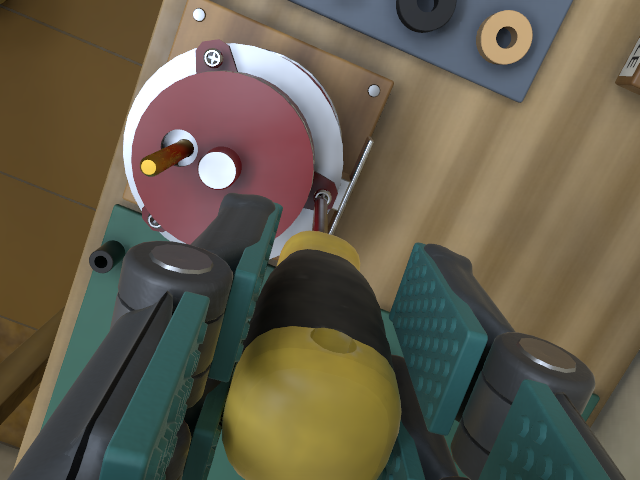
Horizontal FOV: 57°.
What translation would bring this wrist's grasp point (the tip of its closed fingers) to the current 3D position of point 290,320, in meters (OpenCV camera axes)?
(-0.006, -0.009, -0.013)

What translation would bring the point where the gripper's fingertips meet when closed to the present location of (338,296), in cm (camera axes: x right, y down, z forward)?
(0.4, -1.2, 0.4)

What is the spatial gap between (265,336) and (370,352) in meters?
0.020

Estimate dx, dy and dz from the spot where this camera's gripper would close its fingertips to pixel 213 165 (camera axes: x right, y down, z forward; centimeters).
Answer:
(-4.7, -5.7, 13.2)

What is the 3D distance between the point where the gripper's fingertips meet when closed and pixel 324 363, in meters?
0.026

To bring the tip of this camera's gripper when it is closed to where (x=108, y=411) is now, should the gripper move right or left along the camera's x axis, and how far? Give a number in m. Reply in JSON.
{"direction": "left", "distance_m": 0.019}

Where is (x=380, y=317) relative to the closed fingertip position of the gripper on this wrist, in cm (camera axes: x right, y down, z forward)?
(1.4, -0.7, 0.9)

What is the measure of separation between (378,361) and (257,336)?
2.3 centimetres

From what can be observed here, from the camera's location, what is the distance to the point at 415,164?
39.6 cm

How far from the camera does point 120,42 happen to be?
3.586 feet

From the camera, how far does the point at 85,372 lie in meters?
0.067

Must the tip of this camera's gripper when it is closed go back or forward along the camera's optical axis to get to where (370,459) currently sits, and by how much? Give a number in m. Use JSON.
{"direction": "back", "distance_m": 0.024}

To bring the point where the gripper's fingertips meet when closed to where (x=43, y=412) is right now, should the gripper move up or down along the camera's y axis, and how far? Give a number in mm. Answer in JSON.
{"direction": "down", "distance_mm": 108}

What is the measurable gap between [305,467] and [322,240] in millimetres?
90

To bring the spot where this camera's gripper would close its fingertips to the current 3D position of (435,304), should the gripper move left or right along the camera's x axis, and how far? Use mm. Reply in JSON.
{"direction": "right", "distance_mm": 22}

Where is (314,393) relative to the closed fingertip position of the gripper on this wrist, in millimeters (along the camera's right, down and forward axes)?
(-1, 1, -28)

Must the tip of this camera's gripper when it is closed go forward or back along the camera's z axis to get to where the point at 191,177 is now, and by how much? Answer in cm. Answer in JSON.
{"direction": "forward", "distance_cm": 14.7}

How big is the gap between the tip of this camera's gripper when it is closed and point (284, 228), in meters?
0.157

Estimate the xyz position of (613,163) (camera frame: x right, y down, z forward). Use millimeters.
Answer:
(195, -51, 394)

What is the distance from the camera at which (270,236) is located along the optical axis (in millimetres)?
112
